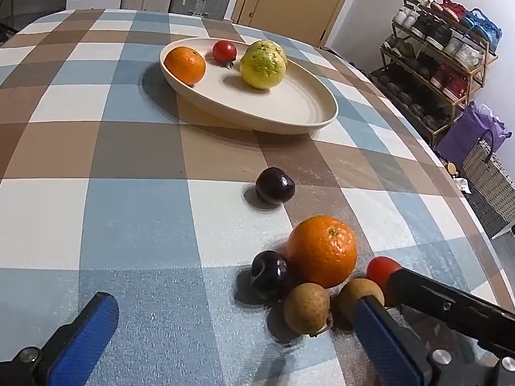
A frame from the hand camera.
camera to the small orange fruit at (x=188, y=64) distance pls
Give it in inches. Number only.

9.3

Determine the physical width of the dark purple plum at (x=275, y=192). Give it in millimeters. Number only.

26

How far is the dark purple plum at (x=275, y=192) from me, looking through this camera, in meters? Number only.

0.184

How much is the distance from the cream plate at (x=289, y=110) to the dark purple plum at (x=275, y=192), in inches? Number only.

5.8

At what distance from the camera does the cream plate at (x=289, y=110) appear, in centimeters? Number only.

28.8

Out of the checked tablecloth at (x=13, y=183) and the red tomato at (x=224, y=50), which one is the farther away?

red tomato

